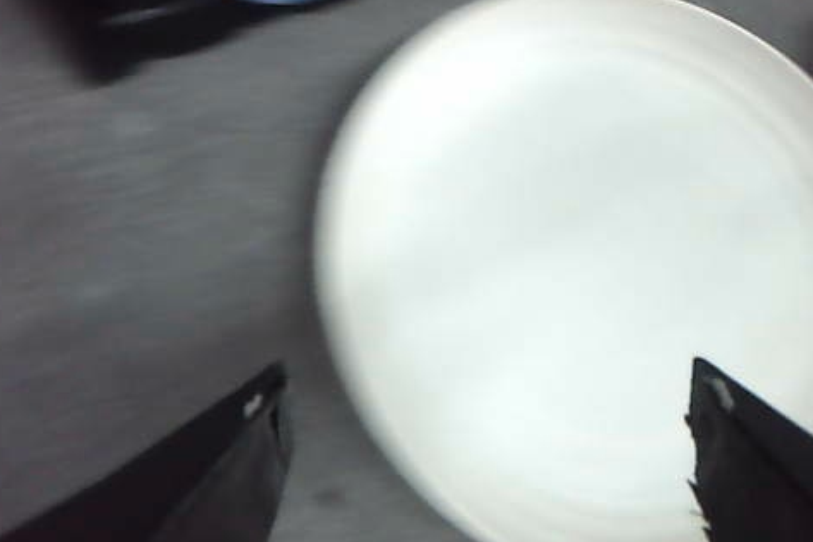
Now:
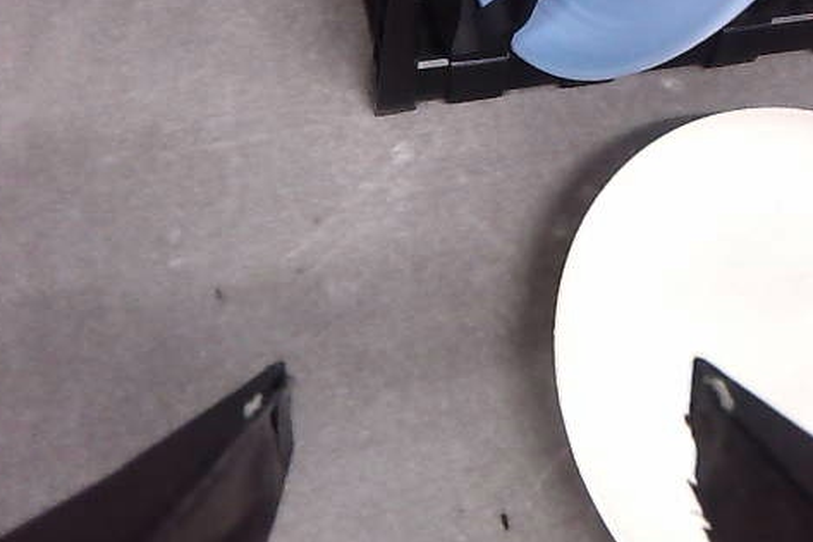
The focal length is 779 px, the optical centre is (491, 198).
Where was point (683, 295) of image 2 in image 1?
[473, 210]
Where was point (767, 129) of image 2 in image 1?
[530, 14]
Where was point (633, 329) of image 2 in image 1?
[424, 260]
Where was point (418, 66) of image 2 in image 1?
[113, 23]
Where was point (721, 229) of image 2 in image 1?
[503, 131]
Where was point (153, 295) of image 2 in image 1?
out of view
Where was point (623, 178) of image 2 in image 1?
[376, 102]
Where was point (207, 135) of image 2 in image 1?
out of view
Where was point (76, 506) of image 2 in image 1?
on the gripper
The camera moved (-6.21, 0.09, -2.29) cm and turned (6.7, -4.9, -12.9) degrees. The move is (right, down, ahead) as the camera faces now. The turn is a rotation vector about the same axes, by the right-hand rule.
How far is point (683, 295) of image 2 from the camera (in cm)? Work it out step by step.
Same point in image 1: (473, 210)
Lens distortion: small
Without the rotation = (473, 210) rotated by (-6.7, 4.9, 12.9) degrees = (527, 304)
Parallax in x = 527 - 683 = -156 px
Pixels from centre = 527 - 491 = 36 px
Depth = (focal length · move right - pixels from centre · move ahead) / parallax = (779 · (-6.21) - 36 · (-2.29)) / (-156) = (-4837.59 - (-82.44)) / (-156) = -4755.15 / (-156) = 30.5 cm
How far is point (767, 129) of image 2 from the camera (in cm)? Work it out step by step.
Same point in image 1: (530, 14)
Lens distortion: small
Without the rotation = (530, 14) rotated by (-6.7, 4.9, 12.9) degrees = (625, 127)
Parallax in x = 625 - 767 = -142 px
Pixels from centre = 625 - 491 = 134 px
Depth = (focal length · move right - pixels from centre · move ahead) / parallax = (779 · (-6.21) - 134 · (-2.29)) / (-142) = (-4837.59 - (-306.86)) / (-142) = -4530.73 / (-142) = 31.9 cm
